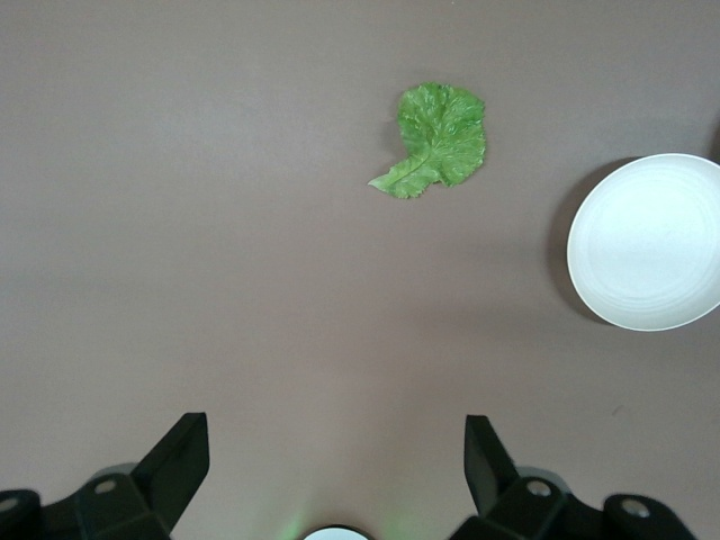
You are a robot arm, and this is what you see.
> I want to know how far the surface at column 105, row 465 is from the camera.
70.0cm
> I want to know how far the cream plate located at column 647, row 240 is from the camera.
56.1cm
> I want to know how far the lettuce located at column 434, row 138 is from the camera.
55.8cm
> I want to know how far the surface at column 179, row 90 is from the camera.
57.0cm
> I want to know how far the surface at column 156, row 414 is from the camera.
67.5cm
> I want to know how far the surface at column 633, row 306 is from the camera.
57.3cm
